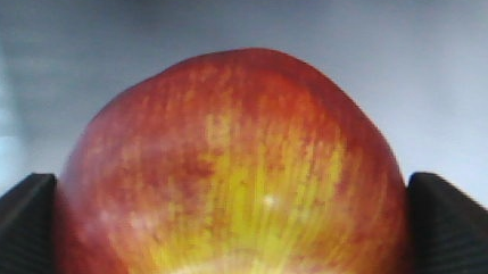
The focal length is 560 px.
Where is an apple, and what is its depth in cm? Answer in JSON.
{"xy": [231, 231], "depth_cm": 9.3}
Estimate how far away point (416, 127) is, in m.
0.218
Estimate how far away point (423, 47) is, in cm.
21.1
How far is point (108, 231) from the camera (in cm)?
9.9
